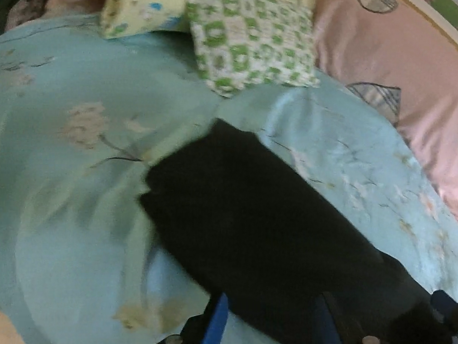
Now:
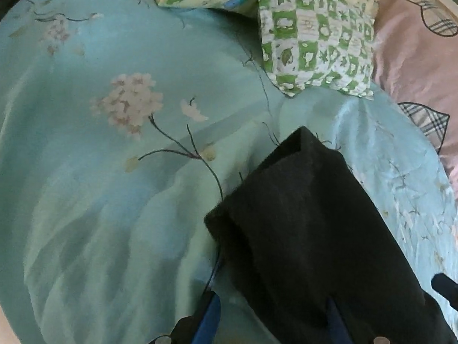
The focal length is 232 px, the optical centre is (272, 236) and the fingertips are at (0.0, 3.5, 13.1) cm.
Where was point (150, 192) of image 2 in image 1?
[102, 191]
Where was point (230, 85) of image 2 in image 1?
[169, 97]
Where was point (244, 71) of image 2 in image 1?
[183, 83]
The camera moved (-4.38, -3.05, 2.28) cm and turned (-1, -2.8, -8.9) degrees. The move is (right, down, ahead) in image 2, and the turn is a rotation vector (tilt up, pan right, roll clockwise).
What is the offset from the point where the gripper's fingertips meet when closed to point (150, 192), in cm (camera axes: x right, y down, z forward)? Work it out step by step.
Same point in image 1: (102, 191)
Lens distortion: too large to triangulate
Depth ≈ 12.3 cm
Right of the camera ≈ -7.3 cm
Down from the camera ≈ -2.6 cm
From the fingertips = (right, down, depth) − fingertips = (-7.3, -2.6, 12.3) − (0.0, 3.5, 13.1) = (-7.3, -6.1, -0.8) cm
Between the fingers? no
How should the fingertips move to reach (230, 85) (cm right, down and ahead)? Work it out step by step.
Same point in image 1: (169, 97)
Lens distortion: too large to triangulate
Depth ≈ 20.5 cm
Right of the camera ≈ -4.4 cm
Down from the camera ≈ -15.9 cm
From the fingertips = (right, down, depth) − fingertips = (-4.4, -15.9, 20.5) − (0.0, 3.5, 13.1) = (-4.4, -19.4, 7.4) cm
Between the fingers? no
